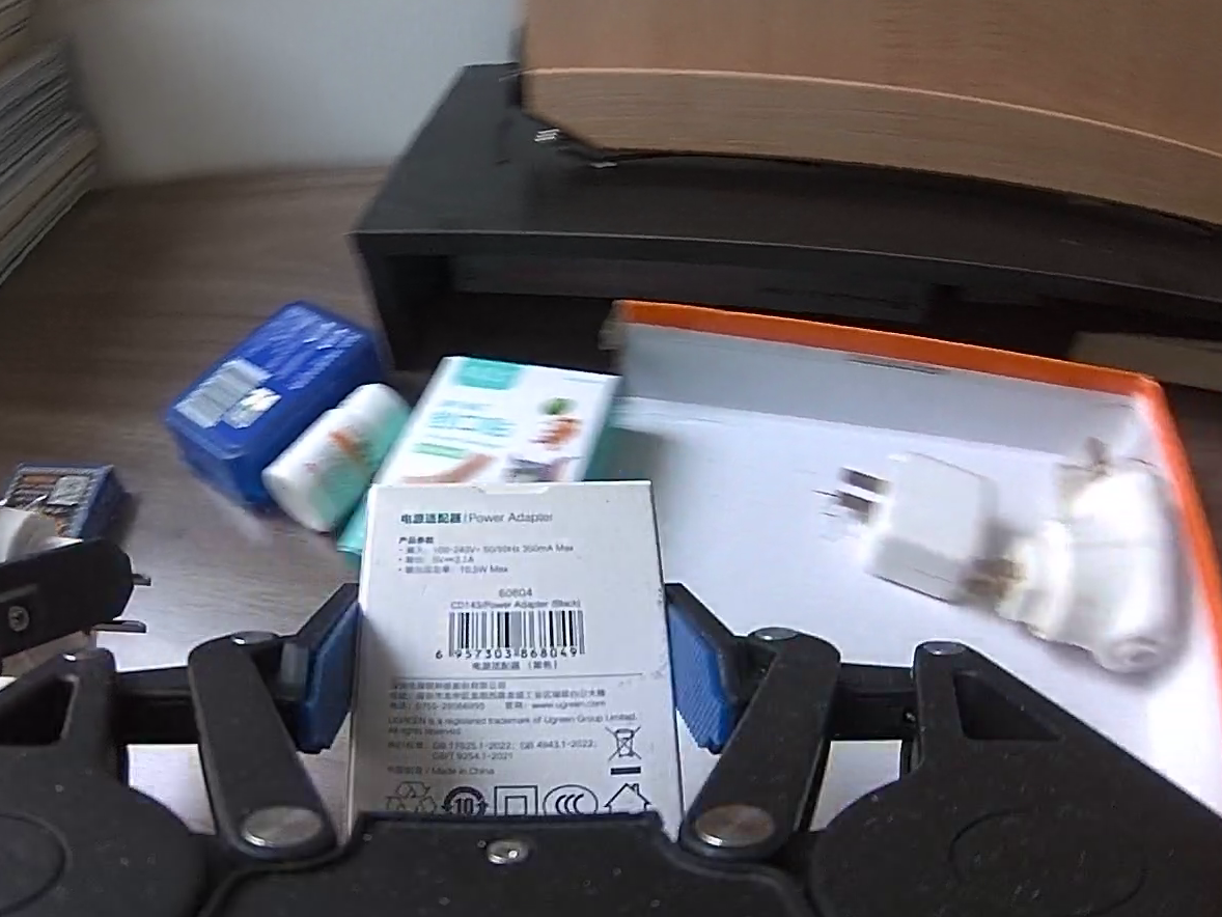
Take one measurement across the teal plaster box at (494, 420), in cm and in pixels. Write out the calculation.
Real span ~ 7.4 cm
Edges: (409, 420), (607, 420)
Span in the image = 607 - 409 = 198 px
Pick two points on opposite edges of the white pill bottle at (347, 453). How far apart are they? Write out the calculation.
Real span ~ 6.4 cm
Edges: (287, 514), (403, 398)
Span in the image = sqrt((403 - 287)**2 + (514 - 398)**2) = 164 px
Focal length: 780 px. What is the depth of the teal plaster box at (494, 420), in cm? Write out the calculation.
Depth = focal length * real span / span in the image = 780 * 7.4 / 198 = 29.2 cm
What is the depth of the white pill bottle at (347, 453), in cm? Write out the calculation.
Depth = focal length * real span / span in the image = 780 * 6.4 / 164 = 30.4 cm
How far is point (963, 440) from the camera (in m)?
0.280
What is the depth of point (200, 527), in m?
0.304
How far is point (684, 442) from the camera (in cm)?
30.3
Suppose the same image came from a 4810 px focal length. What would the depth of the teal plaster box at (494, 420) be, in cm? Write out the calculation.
Depth = focal length * real span / span in the image = 4810 * 7.4 / 198 = 179.8 cm
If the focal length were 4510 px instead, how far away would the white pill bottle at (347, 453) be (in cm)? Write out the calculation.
Depth = focal length * real span / span in the image = 4510 * 6.4 / 164 = 176.0 cm
